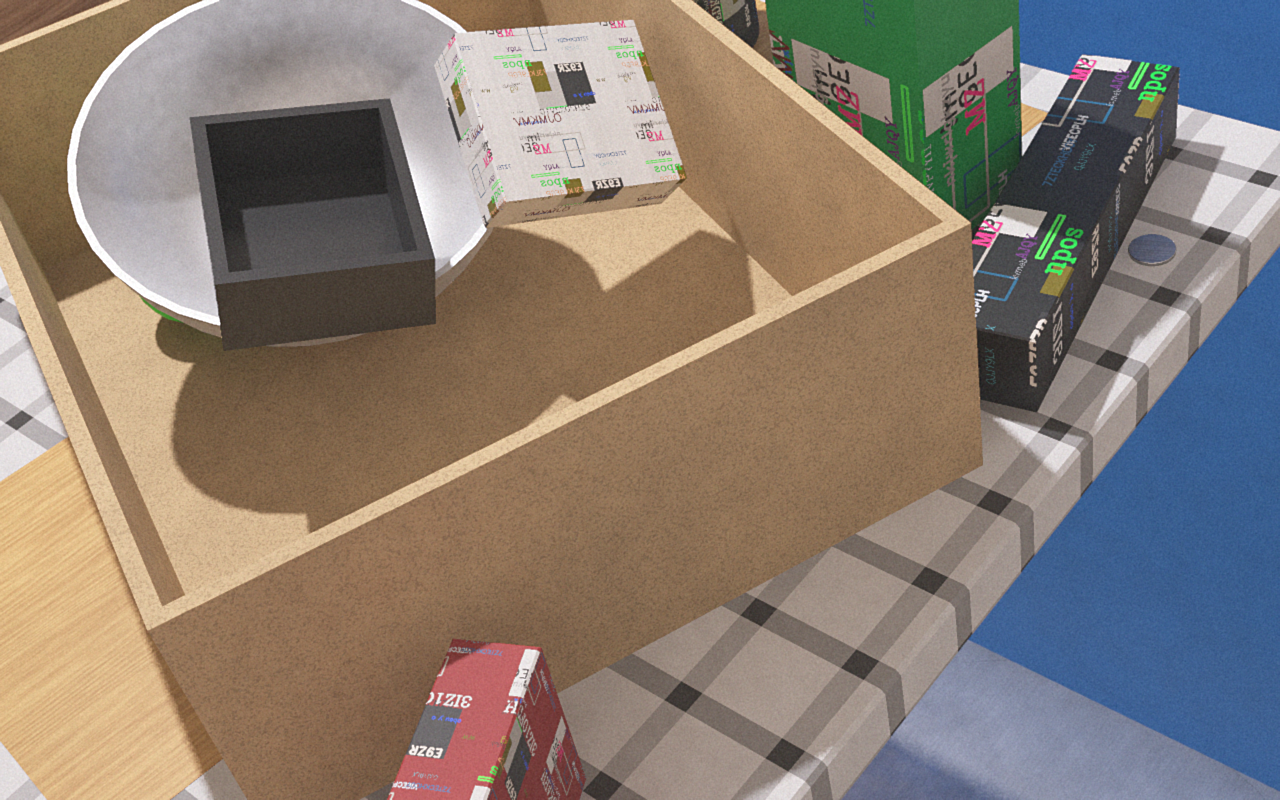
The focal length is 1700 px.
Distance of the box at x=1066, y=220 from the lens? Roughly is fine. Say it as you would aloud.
Twenty-eight inches.
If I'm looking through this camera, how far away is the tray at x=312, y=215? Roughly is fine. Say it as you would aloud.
Twenty-eight inches.
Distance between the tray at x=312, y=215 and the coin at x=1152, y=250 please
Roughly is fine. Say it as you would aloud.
Fourteen inches.
